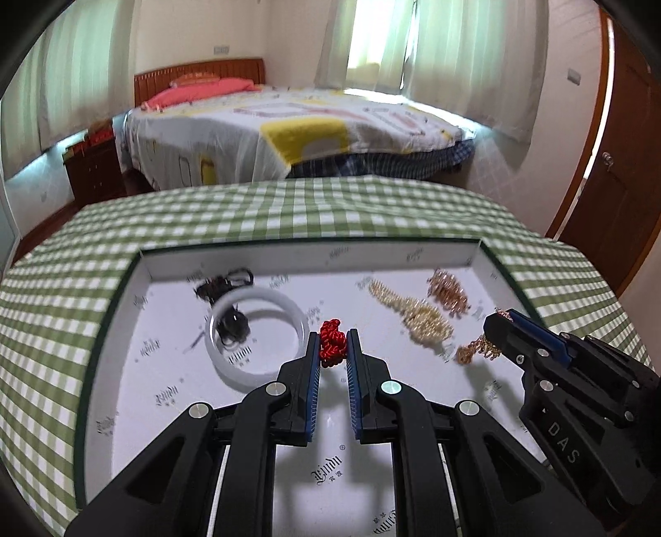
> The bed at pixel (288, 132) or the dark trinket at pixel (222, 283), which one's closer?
It looks like the dark trinket is nearer.
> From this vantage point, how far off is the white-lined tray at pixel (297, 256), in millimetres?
About 205 mm.
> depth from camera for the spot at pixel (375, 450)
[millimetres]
It's 119 mm away.
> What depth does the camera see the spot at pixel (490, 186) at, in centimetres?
Around 133.9 cm.
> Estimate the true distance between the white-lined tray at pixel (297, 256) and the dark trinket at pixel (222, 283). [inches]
Estimated: 2.5 in.
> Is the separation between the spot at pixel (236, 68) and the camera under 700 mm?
No
